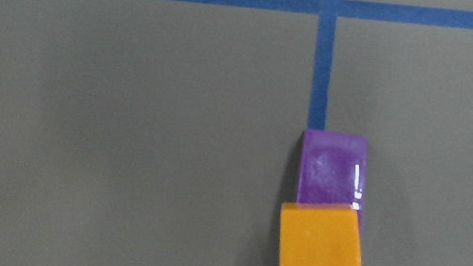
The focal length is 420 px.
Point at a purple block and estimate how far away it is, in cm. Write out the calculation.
Location: (332, 166)
Edge pixels: (299, 171), (365, 179)
Apparent size = sqrt((365 - 299)^2 + (179 - 171)^2) = 66 px
True size: about 3.3 cm
Depth = focal length * true size / apparent size = 420 * 3.3 / 66 = 21.0 cm
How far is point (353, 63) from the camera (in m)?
0.233
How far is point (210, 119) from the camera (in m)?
0.232
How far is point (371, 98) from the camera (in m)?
0.232
